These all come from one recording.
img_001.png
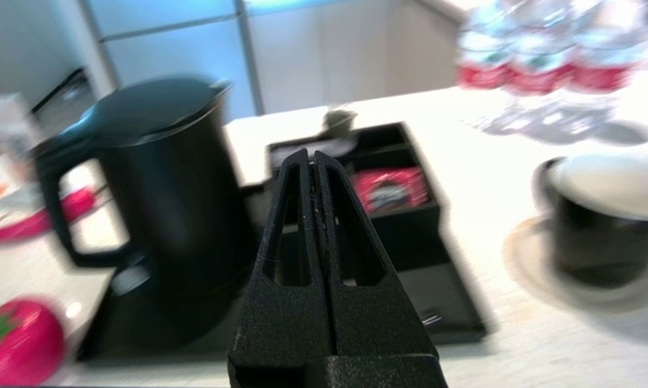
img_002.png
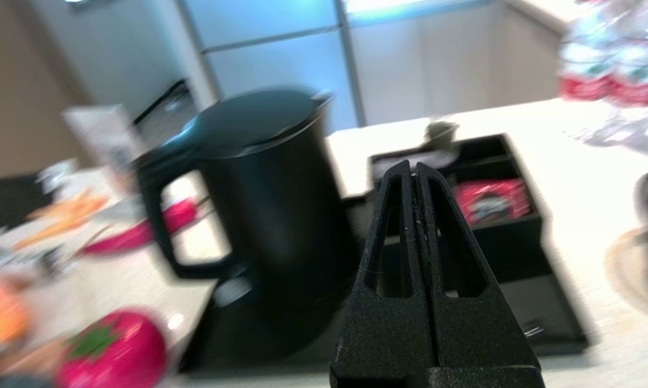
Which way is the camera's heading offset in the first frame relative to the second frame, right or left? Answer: right
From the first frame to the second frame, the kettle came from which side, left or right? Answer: left
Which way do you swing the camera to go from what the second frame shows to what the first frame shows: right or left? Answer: right
